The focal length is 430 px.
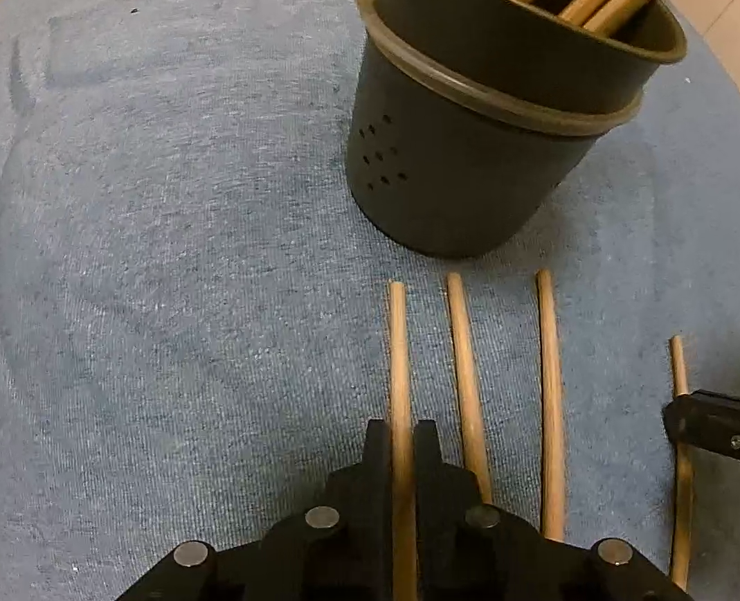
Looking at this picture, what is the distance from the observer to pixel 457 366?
0.128m

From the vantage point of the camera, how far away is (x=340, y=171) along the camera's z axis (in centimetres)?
14.9

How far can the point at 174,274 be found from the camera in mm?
127

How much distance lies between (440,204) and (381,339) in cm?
4.4

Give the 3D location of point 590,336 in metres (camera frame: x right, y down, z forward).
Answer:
(0.079, 0.012, 0.139)

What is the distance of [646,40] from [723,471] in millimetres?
171

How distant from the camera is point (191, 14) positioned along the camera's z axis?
0.578ft

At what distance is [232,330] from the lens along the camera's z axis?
0.124 meters

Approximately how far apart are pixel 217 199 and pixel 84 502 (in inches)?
4.30

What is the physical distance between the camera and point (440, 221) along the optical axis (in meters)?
0.121

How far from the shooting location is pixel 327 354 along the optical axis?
0.125 meters

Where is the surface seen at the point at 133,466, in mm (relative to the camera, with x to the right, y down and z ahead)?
(-71, 47, 105)

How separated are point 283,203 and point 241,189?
16 mm

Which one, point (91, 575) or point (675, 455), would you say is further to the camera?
point (675, 455)

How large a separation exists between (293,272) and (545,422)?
0.094 metres

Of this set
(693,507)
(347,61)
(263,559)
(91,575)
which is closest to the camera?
(263,559)

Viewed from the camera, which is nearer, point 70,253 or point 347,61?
point 70,253

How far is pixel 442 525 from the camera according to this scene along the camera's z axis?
74 mm

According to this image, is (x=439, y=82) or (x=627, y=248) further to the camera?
(x=627, y=248)

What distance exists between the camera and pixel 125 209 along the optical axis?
133mm

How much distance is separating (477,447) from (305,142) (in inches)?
4.79

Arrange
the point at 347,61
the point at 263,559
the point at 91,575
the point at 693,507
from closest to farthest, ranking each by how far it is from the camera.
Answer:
the point at 263,559 → the point at 91,575 → the point at 693,507 → the point at 347,61

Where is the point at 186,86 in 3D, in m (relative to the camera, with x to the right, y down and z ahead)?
(-0.081, -0.093, 0.156)
